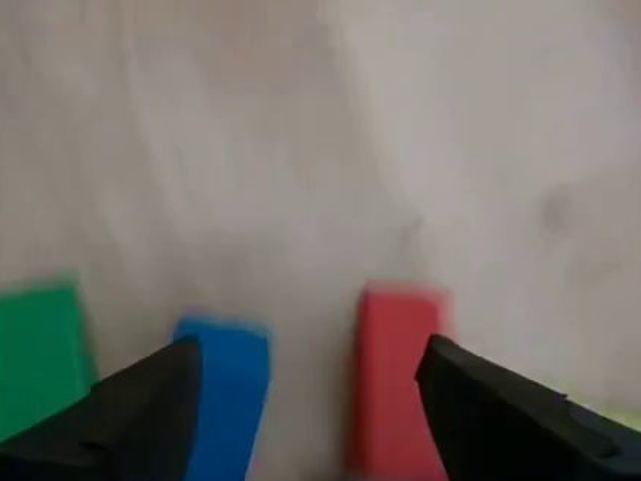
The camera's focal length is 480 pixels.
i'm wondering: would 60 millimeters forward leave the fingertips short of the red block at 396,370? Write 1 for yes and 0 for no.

0

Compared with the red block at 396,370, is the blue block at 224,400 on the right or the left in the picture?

left

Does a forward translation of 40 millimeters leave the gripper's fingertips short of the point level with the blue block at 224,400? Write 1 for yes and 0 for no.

0

